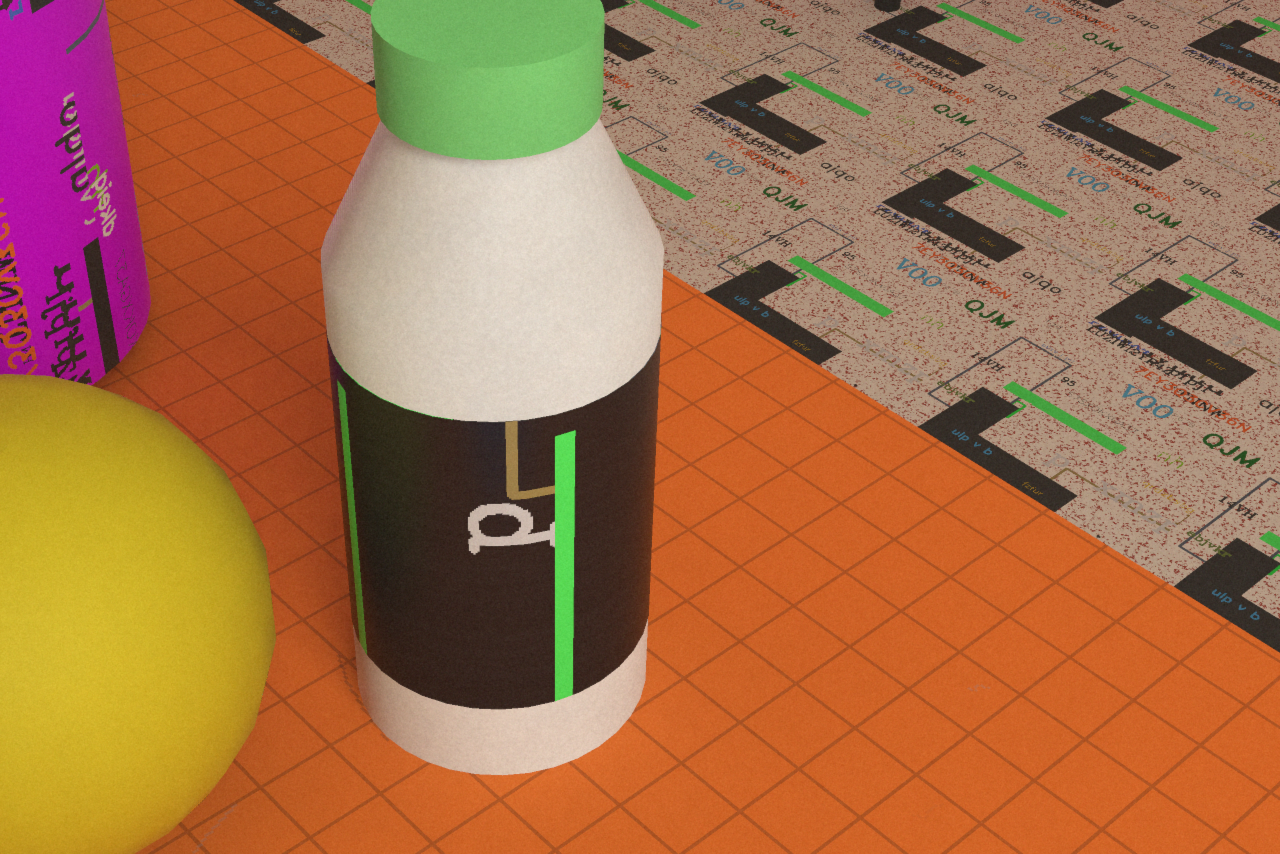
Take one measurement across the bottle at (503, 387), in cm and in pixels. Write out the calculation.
Real size ~ 4.6 cm
Edges: (331, 387), (658, 387)
Size in the image = 658 - 331 = 327 px
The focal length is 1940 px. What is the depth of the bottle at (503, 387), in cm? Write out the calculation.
Distance = focal length * real size / size in the image = 1940 * 4.6 / 327 = 27.3 cm
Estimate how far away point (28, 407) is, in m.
0.266
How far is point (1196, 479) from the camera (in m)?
1.473
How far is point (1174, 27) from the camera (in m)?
2.065
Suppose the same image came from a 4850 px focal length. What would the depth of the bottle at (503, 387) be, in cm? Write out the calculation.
Distance = focal length * real size / size in the image = 4850 * 4.6 / 327 = 68.2 cm
